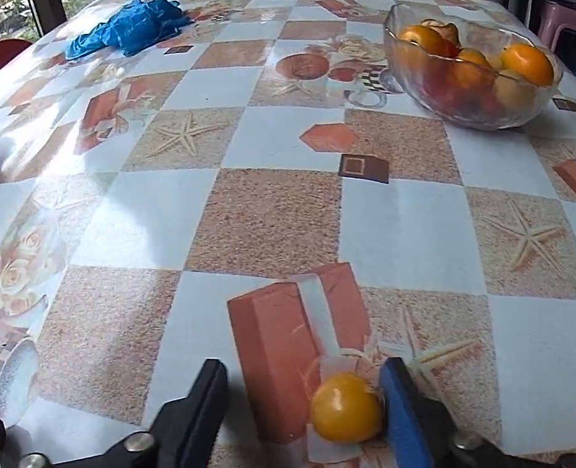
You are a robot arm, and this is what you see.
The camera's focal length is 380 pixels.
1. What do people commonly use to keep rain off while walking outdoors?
An umbrella or raincoat
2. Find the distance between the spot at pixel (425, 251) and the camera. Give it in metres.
0.16 m
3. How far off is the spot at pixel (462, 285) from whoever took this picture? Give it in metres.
0.14 m
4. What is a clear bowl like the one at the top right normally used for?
It is normally used for holding or serving food.
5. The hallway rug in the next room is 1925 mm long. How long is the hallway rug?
1925 mm
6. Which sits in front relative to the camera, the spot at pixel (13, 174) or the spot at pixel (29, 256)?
The spot at pixel (29, 256)
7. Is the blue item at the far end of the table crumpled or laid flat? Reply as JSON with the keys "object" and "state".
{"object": "blue item", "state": "crumpled"}
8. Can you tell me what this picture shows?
A gripper is at a small orange-yellow round fruit on a table with a checked, starfish-patterned cover, with a clear bowl of fruit and a blue crumpled item further back.
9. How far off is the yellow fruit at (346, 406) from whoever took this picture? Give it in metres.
0.10 m
